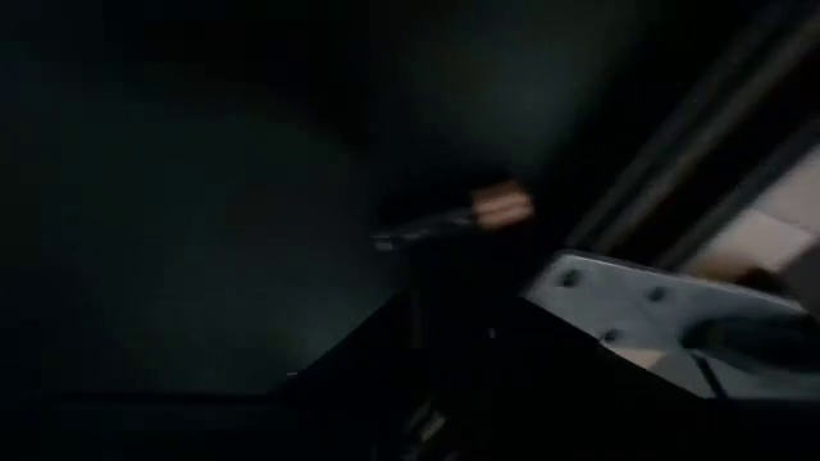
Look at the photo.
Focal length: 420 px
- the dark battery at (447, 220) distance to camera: 6 in.
